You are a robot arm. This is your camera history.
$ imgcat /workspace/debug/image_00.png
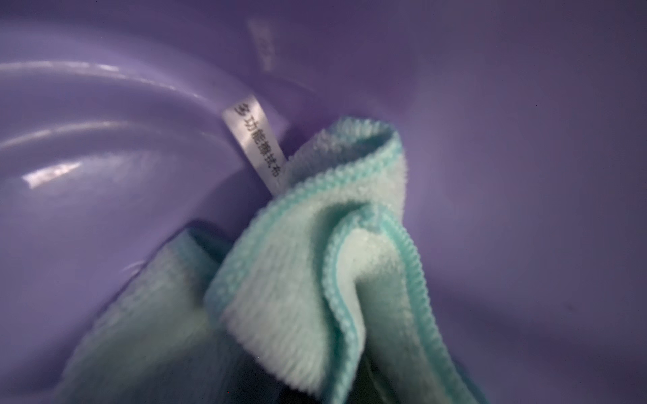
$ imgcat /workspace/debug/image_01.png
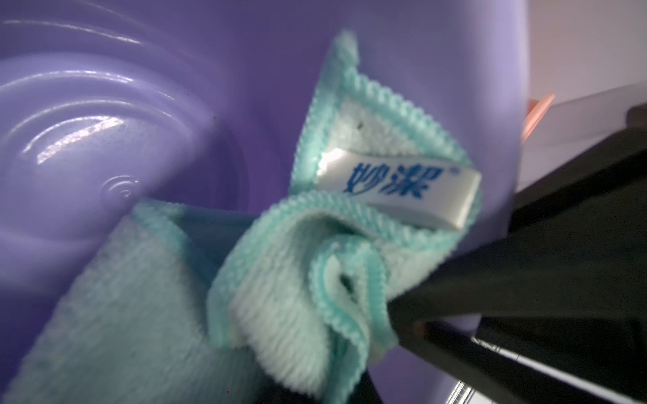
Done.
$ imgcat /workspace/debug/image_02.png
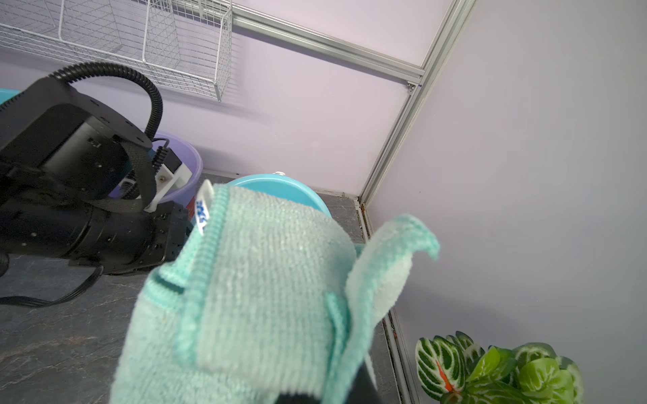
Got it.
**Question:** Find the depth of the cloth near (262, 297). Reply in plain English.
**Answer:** I'd say 2.6 in.

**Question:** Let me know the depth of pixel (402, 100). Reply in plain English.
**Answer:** Pixel (402, 100) sits about 25.2 in away.

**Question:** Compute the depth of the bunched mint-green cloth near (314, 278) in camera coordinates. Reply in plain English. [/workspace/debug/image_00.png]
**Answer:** Roughly 2.6 in from the viewpoint.

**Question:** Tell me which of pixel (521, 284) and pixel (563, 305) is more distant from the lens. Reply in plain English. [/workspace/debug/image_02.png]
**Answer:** My answer is pixel (521, 284).

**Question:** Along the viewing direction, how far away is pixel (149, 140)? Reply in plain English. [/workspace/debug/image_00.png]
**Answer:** Approximately 2.8 in.

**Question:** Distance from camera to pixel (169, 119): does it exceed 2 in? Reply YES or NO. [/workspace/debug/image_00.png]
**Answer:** YES.

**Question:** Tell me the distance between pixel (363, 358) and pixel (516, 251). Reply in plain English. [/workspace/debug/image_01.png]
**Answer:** Roughly 1.8 in.

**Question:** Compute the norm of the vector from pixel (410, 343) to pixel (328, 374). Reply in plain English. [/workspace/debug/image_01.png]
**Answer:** About 1.2 in, straight-line.

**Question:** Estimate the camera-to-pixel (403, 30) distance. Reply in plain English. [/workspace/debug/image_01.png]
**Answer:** Maybe 2.0 in.

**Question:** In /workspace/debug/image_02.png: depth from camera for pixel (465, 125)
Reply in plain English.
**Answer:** Close to 18.4 in.

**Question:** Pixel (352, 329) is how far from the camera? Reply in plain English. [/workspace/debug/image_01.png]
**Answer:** 2.5 in from the camera.

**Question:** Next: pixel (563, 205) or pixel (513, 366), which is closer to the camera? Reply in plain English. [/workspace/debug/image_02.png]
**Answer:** Pixel (513, 366).

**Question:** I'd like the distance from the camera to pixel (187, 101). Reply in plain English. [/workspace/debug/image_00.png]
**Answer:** Approximately 2.8 in.

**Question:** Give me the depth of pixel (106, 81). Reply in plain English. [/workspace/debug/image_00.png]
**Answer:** That's 2.4 in.

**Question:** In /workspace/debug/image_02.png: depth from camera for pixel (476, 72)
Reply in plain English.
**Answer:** Looks like 18.1 in.

